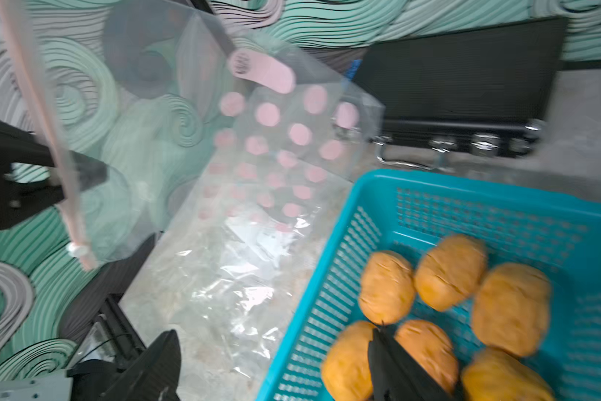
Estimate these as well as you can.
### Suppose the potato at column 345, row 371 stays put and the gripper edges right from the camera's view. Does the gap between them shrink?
yes

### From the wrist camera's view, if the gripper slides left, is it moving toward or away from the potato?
away from

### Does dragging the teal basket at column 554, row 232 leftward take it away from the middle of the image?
no

